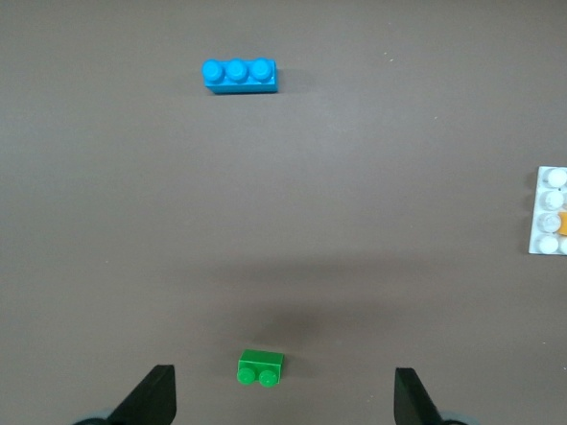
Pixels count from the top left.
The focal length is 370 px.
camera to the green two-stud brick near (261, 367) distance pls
540 mm
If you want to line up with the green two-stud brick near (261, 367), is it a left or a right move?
left
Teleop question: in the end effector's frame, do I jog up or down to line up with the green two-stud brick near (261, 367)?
down
